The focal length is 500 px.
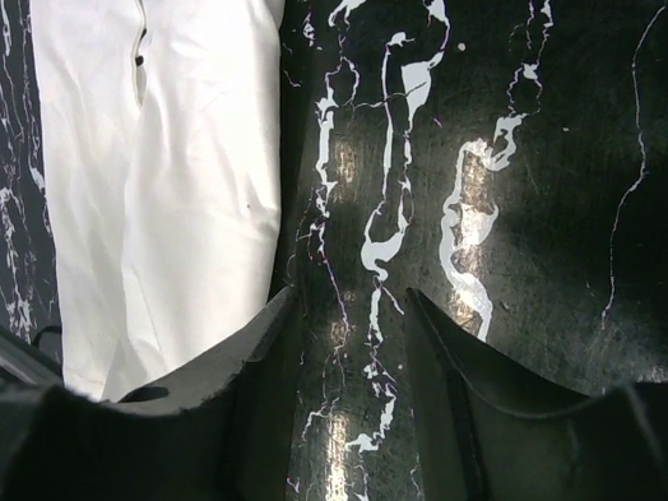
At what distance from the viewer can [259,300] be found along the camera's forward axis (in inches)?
10.61

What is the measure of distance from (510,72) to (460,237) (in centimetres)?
6.5

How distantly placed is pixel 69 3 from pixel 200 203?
0.610 ft

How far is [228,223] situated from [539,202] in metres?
0.157

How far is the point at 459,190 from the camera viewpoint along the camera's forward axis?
19.6 cm

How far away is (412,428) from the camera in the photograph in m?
0.235

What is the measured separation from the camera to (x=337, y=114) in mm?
225

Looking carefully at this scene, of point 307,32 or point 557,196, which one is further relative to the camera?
point 307,32

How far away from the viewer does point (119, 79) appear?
0.314 meters

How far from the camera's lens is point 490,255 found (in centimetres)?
19.3

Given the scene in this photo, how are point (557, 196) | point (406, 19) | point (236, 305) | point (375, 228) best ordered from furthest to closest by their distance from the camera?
point (236, 305) → point (375, 228) → point (406, 19) → point (557, 196)

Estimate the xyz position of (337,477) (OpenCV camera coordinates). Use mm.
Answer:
(2, 123, 274)

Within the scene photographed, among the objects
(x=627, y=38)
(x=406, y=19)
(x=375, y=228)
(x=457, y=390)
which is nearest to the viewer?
(x=457, y=390)

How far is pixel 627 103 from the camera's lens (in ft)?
0.504

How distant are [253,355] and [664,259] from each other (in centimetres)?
13.8

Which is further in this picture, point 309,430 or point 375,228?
point 309,430

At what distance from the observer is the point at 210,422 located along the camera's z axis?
62 mm

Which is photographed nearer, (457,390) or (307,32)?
(457,390)

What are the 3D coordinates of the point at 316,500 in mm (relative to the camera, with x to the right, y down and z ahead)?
(-10, 142, 288)

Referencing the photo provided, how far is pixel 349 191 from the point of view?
0.229 meters

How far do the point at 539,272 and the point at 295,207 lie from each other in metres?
0.123

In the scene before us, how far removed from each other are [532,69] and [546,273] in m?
0.073

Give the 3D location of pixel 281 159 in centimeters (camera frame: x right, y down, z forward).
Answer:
(-2.7, -4.6, 25.2)
